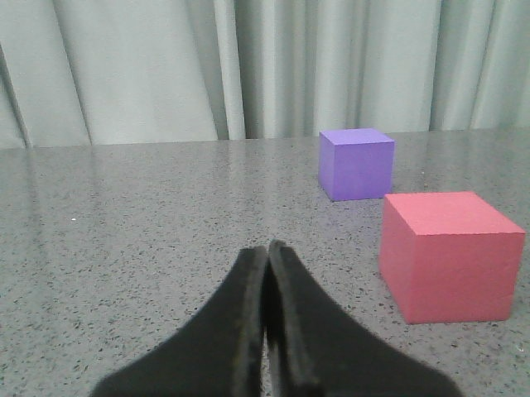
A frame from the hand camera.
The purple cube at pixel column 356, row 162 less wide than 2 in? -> No.
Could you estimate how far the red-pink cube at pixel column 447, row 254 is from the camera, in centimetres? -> Approx. 22.4 cm.
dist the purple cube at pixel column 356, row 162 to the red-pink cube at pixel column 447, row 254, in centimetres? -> Approx. 18.5 cm.
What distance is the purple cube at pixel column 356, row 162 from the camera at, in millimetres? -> Approx. 400 mm.
